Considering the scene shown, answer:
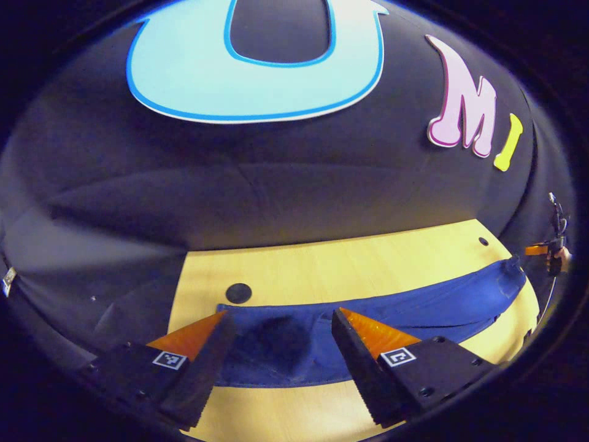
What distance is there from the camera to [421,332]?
266 mm

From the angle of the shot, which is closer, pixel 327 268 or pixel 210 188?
pixel 210 188

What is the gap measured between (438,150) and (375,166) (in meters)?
0.15

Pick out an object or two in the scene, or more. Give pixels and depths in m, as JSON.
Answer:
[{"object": "blue jeans", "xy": [411, 304], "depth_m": 0.325}, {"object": "wooden table", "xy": [350, 270], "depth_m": 0.418}]

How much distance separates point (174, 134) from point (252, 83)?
4.39 inches

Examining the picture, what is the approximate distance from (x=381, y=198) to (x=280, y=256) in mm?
261

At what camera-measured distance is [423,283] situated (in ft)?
1.25

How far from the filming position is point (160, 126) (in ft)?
0.53

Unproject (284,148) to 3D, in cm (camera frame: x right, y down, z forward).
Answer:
(-1.1, -10.4, 23.3)

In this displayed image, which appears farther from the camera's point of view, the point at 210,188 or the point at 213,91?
the point at 210,188

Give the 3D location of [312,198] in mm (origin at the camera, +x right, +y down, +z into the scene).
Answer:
(30, -42, 325)

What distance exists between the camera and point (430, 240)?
0.51 metres

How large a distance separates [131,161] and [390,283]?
0.54m

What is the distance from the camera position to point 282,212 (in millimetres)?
342

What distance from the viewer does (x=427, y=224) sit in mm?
524

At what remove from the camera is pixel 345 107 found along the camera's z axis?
0.642 ft

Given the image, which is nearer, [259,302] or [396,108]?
[396,108]

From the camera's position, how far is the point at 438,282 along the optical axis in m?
0.38
